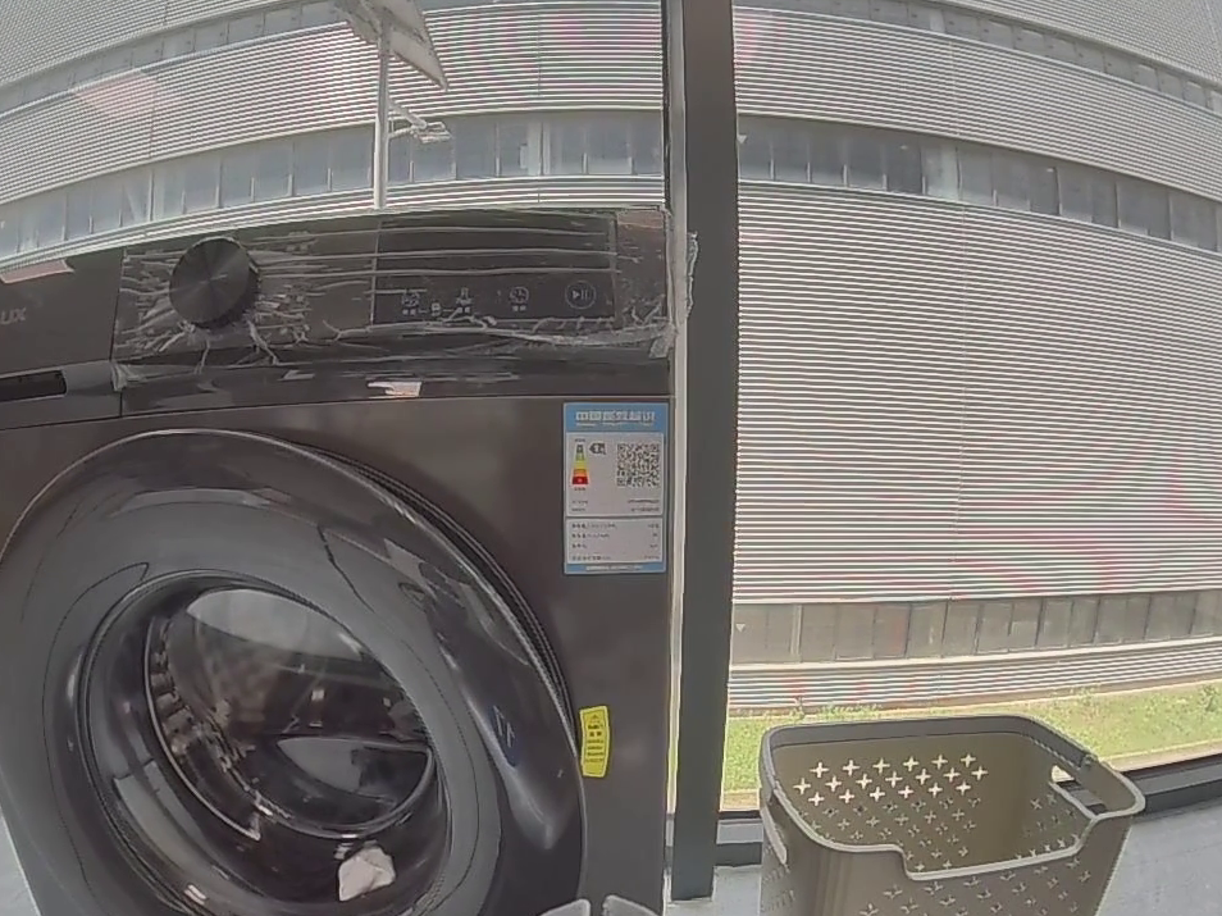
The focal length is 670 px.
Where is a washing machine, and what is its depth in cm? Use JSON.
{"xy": [305, 678], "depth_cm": 47.5}
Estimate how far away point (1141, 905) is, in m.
0.783
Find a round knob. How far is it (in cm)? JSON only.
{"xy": [219, 276], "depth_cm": 36.9}
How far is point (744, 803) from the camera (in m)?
1.038
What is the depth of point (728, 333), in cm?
78.2
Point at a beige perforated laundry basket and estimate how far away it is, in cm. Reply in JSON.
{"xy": [894, 829], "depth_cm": 76.7}
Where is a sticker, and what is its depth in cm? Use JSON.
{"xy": [612, 460], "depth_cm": 41.9}
